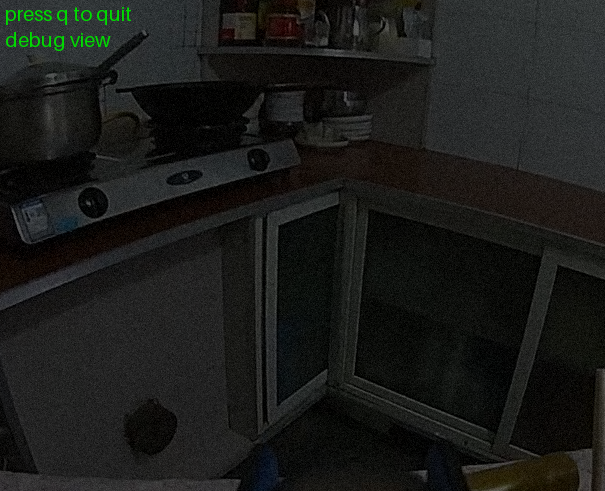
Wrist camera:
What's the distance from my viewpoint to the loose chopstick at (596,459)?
19.7 cm.
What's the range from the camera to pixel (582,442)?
110.6 cm.
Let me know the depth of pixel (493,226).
110.8 cm.
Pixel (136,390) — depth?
102.5 cm.
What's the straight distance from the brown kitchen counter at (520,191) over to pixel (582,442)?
66.2 cm.
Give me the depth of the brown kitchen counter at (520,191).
130.6 cm.
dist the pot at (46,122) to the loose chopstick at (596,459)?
92.7 cm.
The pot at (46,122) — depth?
84.4 cm.
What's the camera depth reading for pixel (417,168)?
148.1 cm.
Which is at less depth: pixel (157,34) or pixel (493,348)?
Pixel (493,348).
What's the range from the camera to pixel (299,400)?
142.4 cm.
